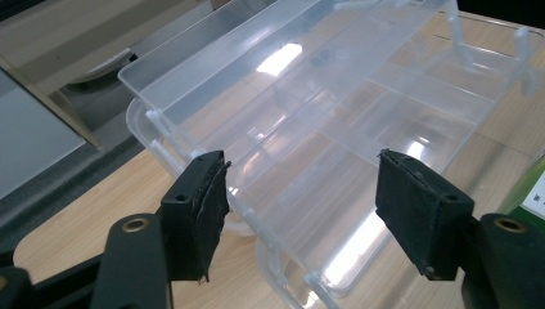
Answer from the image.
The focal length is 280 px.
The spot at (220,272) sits 0.313 meters from the camera.
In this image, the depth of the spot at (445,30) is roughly 0.483 meters.
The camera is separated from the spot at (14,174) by 1.144 meters.
